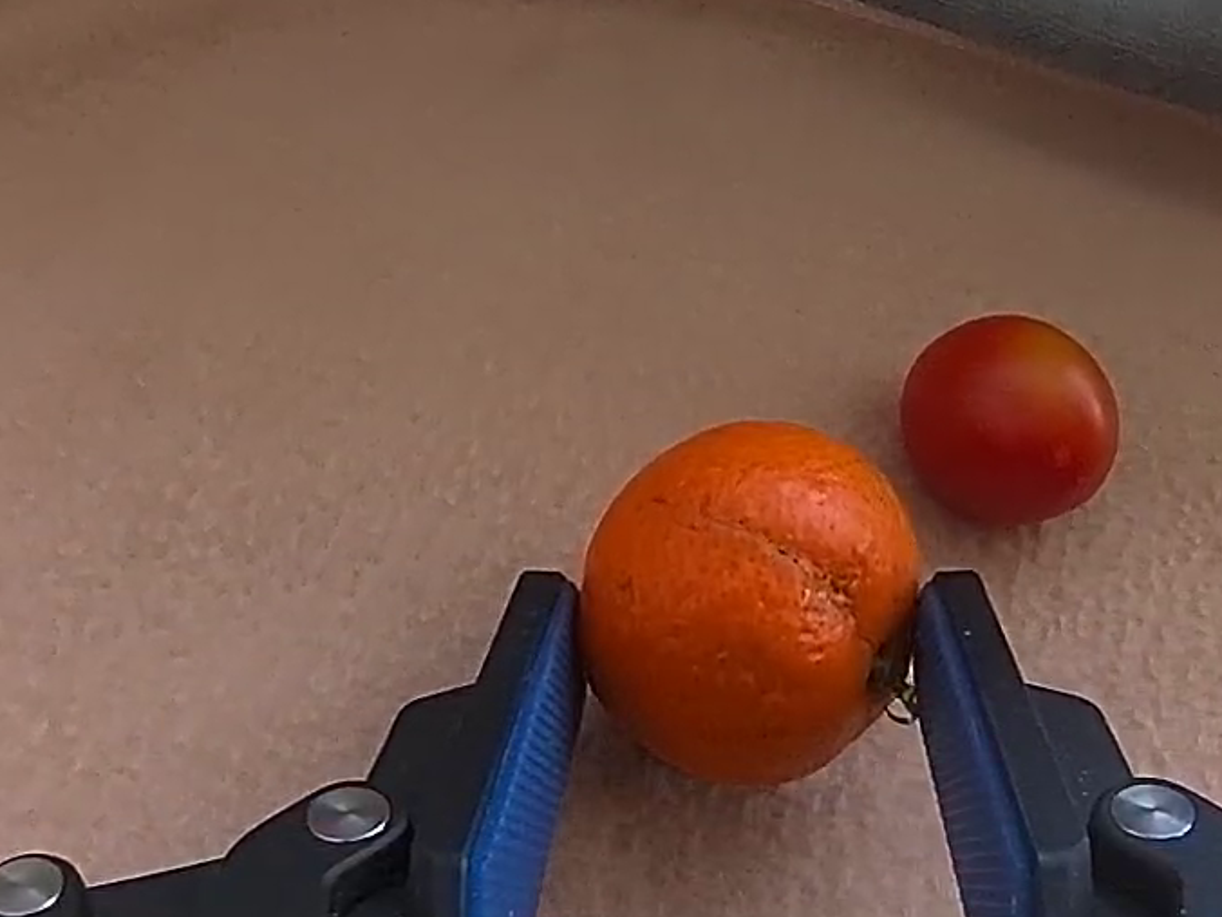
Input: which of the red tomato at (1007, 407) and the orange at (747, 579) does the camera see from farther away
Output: The red tomato, I'd say.
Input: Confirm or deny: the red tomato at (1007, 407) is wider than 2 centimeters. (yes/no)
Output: Yes.
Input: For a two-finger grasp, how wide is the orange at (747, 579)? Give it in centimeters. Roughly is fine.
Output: Close to 3 centimeters.
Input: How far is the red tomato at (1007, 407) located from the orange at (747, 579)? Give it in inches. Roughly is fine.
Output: Close to 2 inches.
